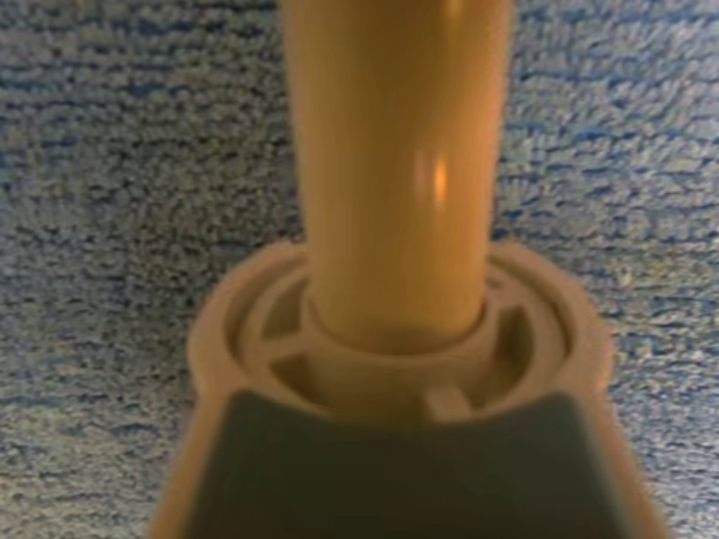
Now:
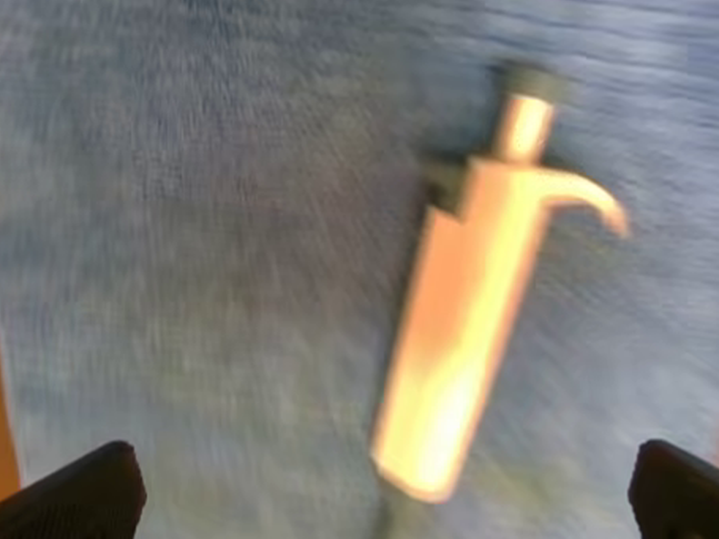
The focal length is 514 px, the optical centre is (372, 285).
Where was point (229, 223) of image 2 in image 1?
[40, 310]
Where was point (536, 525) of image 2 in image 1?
out of view
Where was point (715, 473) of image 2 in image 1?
on the gripper
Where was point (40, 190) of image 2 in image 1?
out of view
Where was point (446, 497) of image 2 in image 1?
out of view
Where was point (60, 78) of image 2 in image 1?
out of view
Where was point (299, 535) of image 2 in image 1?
out of view
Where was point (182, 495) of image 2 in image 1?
out of view
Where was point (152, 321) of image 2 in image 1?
out of view
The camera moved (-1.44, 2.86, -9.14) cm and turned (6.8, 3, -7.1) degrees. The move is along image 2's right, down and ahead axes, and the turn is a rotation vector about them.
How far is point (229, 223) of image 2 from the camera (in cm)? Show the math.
Same point in image 1: (40, 310)
Lens distortion: small
Without the rotation = (40, 310) rotated by (-6.8, -3, 7.1) degrees = (-7, 329)
Parallax in x = -7 - 229 = -236 px
Pixels from centre = -7 - 372 = -379 px
Depth = (focal length * move right - pixels from centre * move ahead) / parallax = (514 * (-1.44) - (-379) * (-9.14)) / (-236) = (-740.16 - 3464.06) / (-236) = -4204.22 / (-236) = 17.8 cm
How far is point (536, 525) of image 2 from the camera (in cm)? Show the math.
Same point in image 1: out of view, so can't triangulate
Estimated depth ~ 21.5 cm
